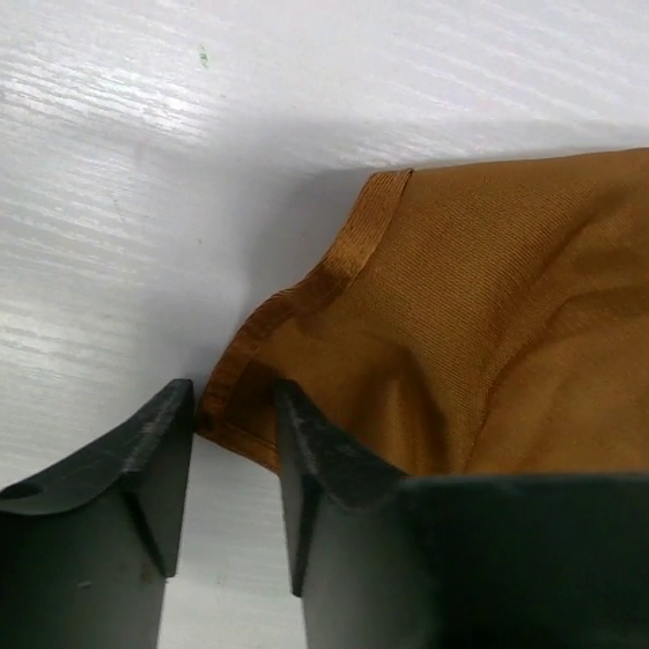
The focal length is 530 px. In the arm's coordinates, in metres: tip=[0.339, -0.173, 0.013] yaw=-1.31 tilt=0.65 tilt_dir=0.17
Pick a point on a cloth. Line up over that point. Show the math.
Cloth: at (486, 325)
Where the gripper would land: (233, 389)
Offset right in the image ≈ 0.067 m
Offset up in the image ≈ 0.019 m
Image right, in the arm's axes = (cos(yaw), sin(yaw)) = (cos(-1.31), sin(-1.31)) = (0.258, -0.966)
Image up, in the arm's axes = (-sin(yaw), cos(yaw)) = (0.966, 0.258)
Move = offset right × image right + offset up × image up = 0.067 × (0.258, -0.966) + 0.019 × (0.966, 0.258) = (0.036, -0.060) m
New position = tip + move = (0.339, -0.173) + (0.036, -0.060) = (0.375, -0.233) m
Length of the move = √(0.036² + (-0.060)²) = 0.070 m
Already lined up (within 0.02 m)? 0.070 ≥ 0.02, so no
